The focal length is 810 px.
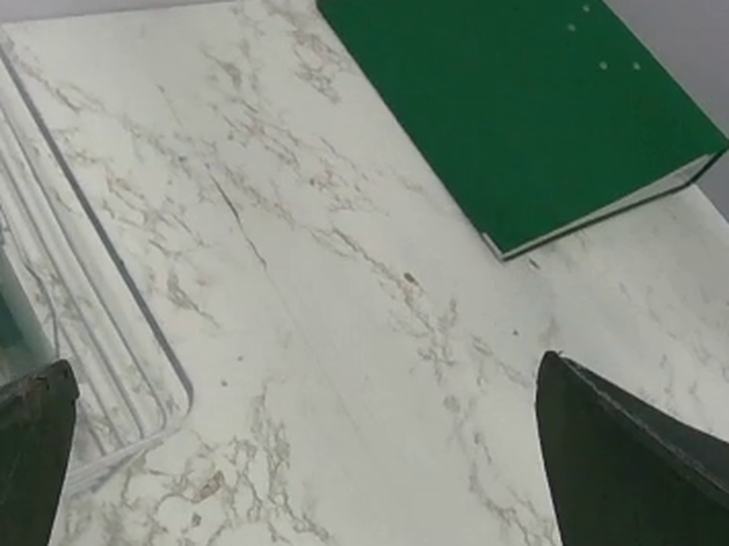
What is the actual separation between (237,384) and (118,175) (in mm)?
182

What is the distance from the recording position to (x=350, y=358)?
57.7 centimetres

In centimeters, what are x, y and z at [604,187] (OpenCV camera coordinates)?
(21.5, -7.7, 74.0)

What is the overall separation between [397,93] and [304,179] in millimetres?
151

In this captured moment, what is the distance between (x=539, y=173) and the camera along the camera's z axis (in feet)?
2.41

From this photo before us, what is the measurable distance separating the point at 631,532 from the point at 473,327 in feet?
1.75

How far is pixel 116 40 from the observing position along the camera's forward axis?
653 mm

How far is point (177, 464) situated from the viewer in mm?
484

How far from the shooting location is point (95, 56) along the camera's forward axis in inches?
24.99

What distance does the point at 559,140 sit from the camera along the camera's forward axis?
755 millimetres

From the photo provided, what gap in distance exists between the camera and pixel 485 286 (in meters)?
0.67

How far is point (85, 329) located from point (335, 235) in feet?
0.70

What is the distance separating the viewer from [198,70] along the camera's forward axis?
671 mm

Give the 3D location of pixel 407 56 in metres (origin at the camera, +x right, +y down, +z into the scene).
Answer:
(0.040, -0.206, 0.768)

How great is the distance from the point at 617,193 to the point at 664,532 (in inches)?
26.74

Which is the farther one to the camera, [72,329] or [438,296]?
[438,296]

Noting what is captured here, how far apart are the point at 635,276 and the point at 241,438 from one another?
41.7 cm

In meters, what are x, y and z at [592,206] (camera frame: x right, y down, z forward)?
(0.201, -0.059, 0.729)

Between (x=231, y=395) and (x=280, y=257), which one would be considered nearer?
(x=231, y=395)

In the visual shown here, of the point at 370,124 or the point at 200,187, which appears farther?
the point at 370,124

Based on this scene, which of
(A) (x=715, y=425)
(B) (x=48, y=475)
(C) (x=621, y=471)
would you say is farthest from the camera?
(A) (x=715, y=425)

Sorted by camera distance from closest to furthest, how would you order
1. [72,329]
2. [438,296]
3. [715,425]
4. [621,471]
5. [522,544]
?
[621,471] < [72,329] < [522,544] < [438,296] < [715,425]

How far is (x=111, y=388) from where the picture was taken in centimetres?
49.3
